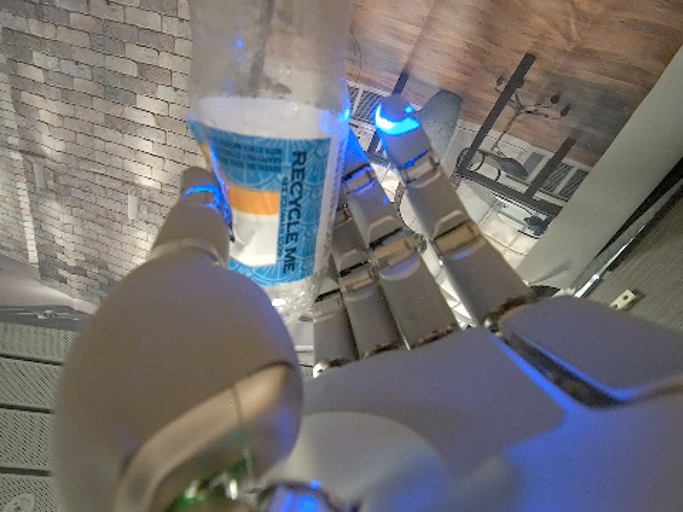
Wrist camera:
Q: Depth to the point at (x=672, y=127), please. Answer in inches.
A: approximately 51.6 in
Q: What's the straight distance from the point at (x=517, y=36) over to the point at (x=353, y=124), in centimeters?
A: approximately 23.9 cm
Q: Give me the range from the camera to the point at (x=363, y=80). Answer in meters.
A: approximately 0.465 m
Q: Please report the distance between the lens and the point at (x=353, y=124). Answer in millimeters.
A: approximately 499 mm
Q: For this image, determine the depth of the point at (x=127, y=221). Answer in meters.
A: approximately 0.500 m
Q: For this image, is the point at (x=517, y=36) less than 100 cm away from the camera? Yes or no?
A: yes
